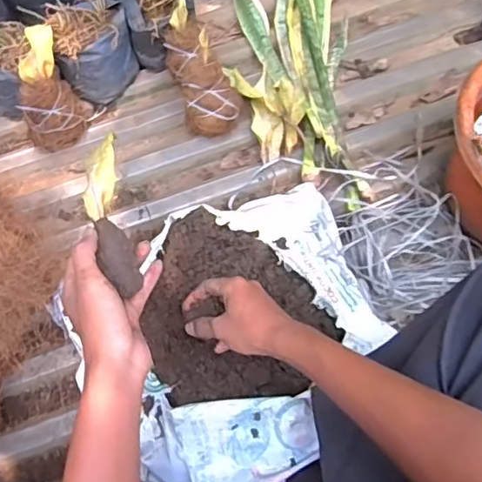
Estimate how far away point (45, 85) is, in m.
0.838
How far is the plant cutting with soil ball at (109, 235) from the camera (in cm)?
53.0
